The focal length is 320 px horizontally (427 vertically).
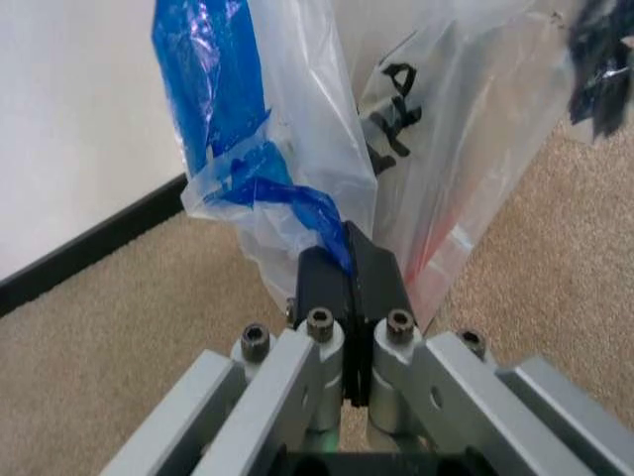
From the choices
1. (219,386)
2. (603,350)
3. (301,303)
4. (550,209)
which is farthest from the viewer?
(550,209)

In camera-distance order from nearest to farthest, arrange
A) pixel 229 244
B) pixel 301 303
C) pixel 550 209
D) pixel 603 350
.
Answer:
pixel 301 303 < pixel 603 350 < pixel 550 209 < pixel 229 244

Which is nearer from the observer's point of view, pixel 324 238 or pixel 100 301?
pixel 324 238

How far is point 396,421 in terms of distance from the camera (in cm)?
9.4

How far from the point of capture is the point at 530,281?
361 mm

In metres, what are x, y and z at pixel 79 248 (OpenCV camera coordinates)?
(-0.401, 0.011, 0.549)

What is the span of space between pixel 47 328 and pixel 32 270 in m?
0.082

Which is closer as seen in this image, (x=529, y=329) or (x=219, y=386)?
(x=219, y=386)

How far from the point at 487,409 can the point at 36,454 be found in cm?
56.8

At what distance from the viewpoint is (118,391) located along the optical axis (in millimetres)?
433

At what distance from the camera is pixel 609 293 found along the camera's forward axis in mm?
332

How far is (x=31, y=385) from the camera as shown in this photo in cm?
48.0

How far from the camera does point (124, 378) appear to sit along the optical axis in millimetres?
441

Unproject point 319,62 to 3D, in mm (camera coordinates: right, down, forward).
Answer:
(3, -54, 131)

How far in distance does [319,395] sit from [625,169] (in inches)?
19.70

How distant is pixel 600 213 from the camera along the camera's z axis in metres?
0.375

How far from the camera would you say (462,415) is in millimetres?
68

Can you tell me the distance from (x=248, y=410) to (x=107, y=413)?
464 millimetres

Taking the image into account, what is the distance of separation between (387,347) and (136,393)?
0.441m

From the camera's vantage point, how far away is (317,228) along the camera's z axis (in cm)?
12.6

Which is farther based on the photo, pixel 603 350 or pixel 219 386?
pixel 603 350

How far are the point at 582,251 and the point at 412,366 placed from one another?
39.4cm

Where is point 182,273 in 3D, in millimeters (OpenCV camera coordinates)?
(-205, 39, 505)
